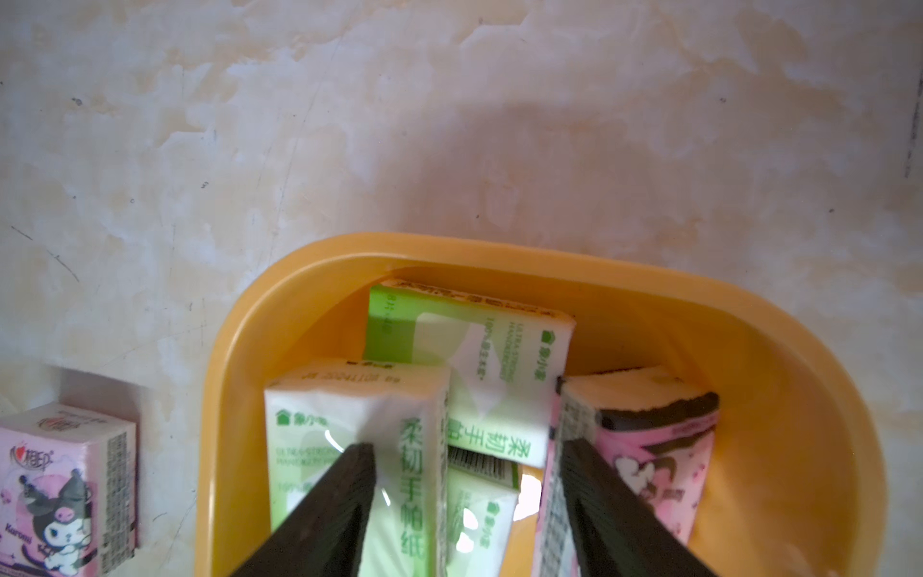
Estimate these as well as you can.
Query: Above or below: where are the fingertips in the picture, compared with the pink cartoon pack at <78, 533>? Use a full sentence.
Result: In the picture, the fingertips are above the pink cartoon pack at <78, 533>.
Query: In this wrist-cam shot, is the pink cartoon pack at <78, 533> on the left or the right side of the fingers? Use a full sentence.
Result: To line up with the pink cartoon pack at <78, 533>, the gripper must shift left.
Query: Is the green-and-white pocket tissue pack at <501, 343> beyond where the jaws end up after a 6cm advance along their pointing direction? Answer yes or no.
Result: No
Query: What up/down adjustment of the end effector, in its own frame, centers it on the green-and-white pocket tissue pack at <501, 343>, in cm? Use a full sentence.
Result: The TCP, moving up or down in the end effector's frame to center on the green-and-white pocket tissue pack at <501, 343>, needs to go 2.3cm up.
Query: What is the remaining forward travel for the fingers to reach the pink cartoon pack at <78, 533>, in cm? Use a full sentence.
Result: Measured along the approach axis, the fingertips are short of the pink cartoon pack at <78, 533> by 2.3cm.
